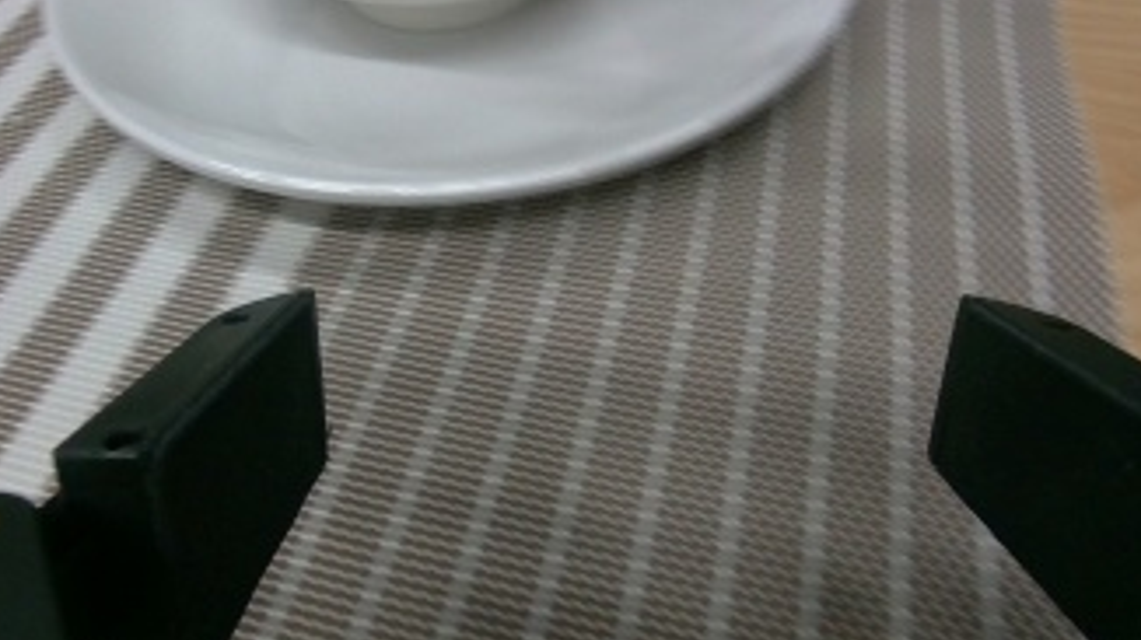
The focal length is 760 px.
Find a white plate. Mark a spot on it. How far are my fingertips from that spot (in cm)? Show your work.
Where the fingertips would meet: at (611, 344), depth ~ 11.2 cm
White plate: at (460, 92), depth ~ 17.3 cm
Forward = object depth - fingertip depth = 17.3 - 11.2 = 6.1 cm
Right of the fingertips ~ -3.0 cm
Down from the fingertips ~ -5.4 cm
Total distance = sqrt(forward**2 + right**2 + down**2) = sqrt(6.1**2 + (-3.0)**2 + (-5.4)**2) = 8.7 cm
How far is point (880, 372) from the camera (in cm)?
13.3
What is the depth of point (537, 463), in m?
0.13
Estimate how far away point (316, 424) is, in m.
0.09
